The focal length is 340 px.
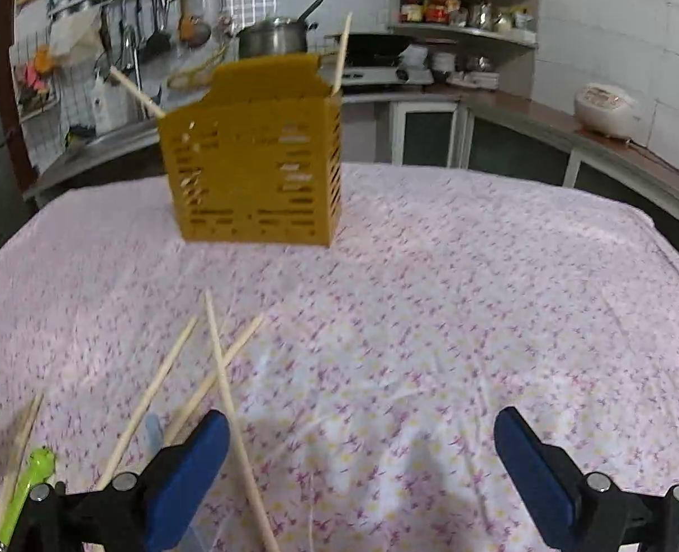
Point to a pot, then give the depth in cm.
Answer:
(275,41), 94.1 cm

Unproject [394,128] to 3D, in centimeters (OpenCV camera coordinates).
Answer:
(19.1, -53.4, 115.0)

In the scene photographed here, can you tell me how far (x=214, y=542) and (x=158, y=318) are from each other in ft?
0.553

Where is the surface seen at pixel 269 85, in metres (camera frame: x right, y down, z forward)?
(-0.070, -0.186, 0.293)

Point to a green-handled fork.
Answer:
[22,491]

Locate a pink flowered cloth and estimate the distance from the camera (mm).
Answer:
(471, 309), 236 mm

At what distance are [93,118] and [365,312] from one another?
1482 mm

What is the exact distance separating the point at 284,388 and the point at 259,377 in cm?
1.8

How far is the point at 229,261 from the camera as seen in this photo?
29.0cm

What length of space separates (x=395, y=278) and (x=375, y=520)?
17.8cm

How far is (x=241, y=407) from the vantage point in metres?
0.179

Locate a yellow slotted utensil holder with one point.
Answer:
[253, 163]

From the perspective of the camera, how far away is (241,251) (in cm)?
30.2

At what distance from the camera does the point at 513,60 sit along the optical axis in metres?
1.379

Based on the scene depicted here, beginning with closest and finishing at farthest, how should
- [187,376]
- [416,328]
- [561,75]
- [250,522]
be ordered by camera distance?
[250,522] → [187,376] → [416,328] → [561,75]

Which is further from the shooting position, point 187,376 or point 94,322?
point 94,322

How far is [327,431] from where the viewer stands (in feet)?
0.549

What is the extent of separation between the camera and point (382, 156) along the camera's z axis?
124.9 centimetres

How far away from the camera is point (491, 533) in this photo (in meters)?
0.115

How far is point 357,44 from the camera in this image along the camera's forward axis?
3.652ft

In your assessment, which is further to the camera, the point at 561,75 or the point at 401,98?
the point at 561,75

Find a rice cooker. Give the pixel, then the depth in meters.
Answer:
(605, 110), 0.816 meters
